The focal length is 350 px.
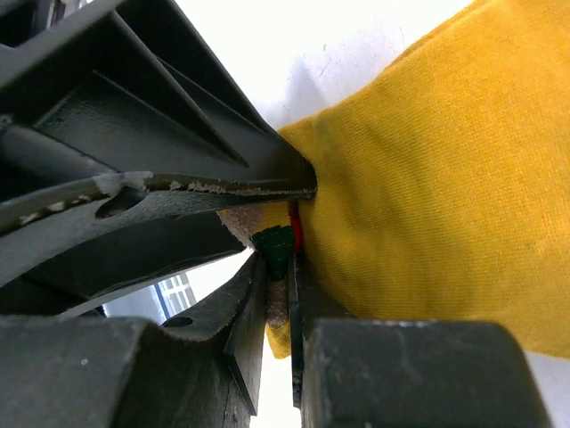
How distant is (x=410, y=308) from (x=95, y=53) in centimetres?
10.4

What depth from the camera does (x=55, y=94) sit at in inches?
2.78

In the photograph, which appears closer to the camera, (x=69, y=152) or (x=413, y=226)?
(x=69, y=152)

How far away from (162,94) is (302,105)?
57mm

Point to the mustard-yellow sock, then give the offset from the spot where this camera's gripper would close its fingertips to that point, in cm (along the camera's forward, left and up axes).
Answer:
[427,177], offset (-6.1, -4.0, 2.7)

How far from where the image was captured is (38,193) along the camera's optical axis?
50 millimetres

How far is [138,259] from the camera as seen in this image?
12.3cm

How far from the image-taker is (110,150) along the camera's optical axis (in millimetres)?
76

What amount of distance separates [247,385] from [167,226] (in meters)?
0.079

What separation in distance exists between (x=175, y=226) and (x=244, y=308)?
67 millimetres

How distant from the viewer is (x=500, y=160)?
7.8 cm

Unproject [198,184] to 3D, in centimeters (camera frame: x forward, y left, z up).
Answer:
(8.0, 2.2, 0.6)

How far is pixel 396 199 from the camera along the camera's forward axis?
0.316ft

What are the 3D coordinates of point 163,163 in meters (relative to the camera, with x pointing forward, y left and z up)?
(0.083, 0.031, 0.012)

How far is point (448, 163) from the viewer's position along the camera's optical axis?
0.085 meters

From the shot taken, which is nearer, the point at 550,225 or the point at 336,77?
the point at 550,225

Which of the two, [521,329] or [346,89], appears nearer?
[521,329]

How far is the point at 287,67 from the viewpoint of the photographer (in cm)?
13.0
